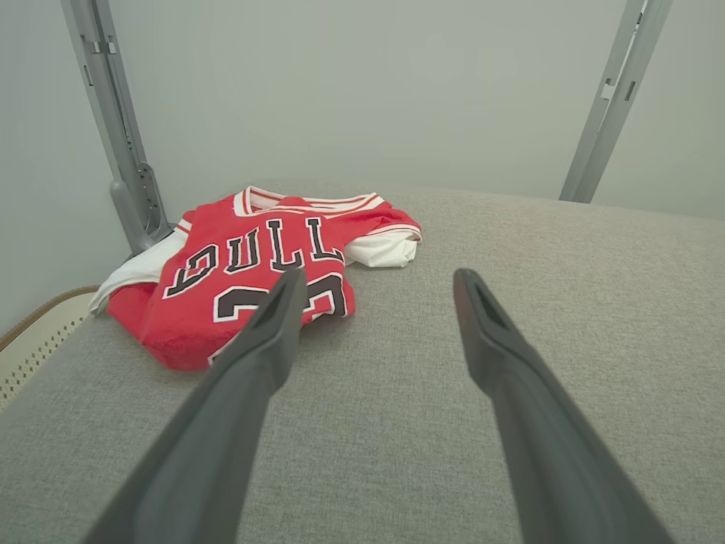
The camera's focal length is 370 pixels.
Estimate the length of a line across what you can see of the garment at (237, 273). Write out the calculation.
Physical span ≈ 27.5 cm
Opposite edges: (116, 318), (403, 212)
Span in the image = √((403 − 116)² + (318 − 212)²) = 306 px
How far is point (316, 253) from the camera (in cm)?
27.8
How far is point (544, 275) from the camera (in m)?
0.346
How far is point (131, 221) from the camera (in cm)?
79.4
